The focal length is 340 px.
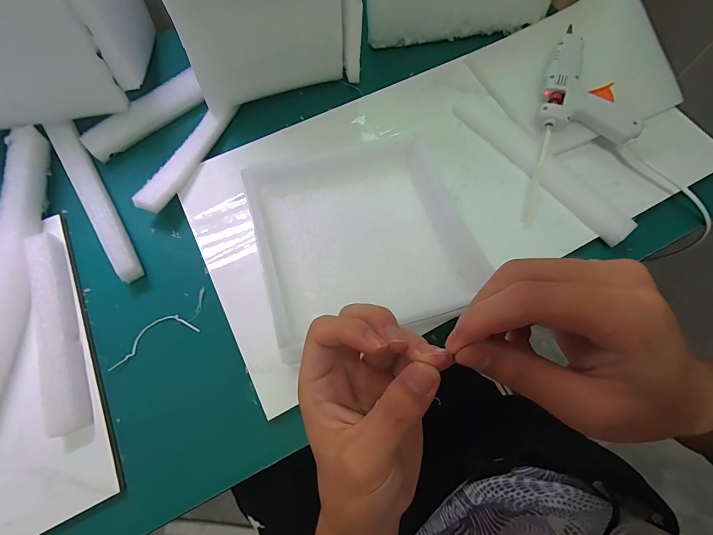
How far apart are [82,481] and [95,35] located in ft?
1.44

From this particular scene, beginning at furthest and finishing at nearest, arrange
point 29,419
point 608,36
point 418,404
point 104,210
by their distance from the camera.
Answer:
point 608,36 → point 104,210 → point 29,419 → point 418,404

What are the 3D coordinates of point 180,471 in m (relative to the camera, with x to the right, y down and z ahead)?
(-0.156, 0.181, 0.302)

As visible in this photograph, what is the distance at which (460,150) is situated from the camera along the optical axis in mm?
414

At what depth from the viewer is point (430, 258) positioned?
1.107 ft

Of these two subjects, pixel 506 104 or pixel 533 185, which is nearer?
pixel 533 185

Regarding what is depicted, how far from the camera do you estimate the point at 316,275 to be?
0.33 meters

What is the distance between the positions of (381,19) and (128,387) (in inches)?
20.94

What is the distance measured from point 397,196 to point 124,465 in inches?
13.88

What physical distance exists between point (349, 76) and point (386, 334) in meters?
0.40

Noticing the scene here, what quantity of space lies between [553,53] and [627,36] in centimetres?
9.2

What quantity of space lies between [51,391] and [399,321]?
0.31 metres

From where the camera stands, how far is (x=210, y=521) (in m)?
0.94

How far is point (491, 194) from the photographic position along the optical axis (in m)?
0.39

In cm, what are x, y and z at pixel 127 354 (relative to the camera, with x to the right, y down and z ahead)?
(-22.2, 8.5, 33.1)

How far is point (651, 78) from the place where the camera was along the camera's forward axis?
0.42m

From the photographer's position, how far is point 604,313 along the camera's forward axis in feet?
0.41

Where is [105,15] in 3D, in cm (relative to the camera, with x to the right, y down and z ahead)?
(-26.4, -26.6, 36.0)

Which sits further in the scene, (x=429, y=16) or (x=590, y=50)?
(x=429, y=16)

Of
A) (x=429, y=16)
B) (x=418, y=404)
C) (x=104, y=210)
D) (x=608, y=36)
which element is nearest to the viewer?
(x=418, y=404)

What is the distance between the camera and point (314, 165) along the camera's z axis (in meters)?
0.36

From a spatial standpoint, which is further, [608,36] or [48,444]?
[608,36]

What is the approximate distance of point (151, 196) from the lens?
362 mm
